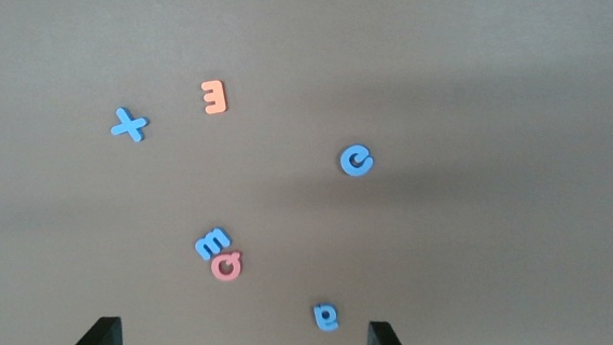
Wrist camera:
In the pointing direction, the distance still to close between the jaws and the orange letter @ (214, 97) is 26.6 centimetres.
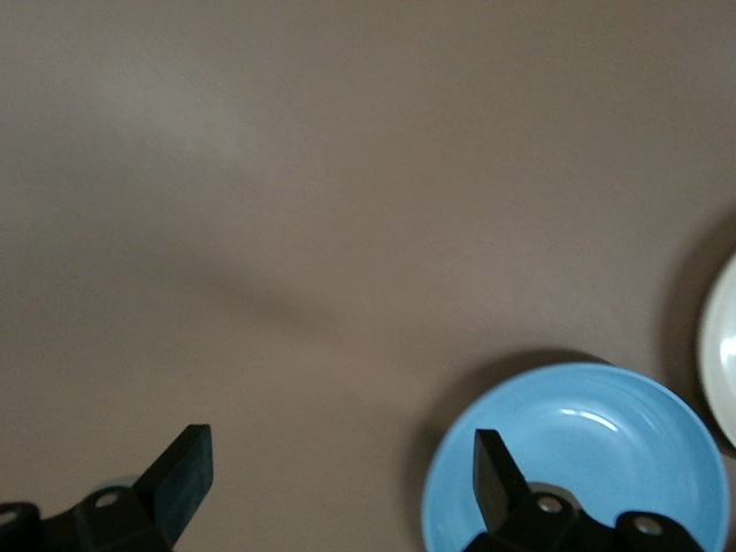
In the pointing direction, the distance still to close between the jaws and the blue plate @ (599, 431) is 13.3 centimetres.
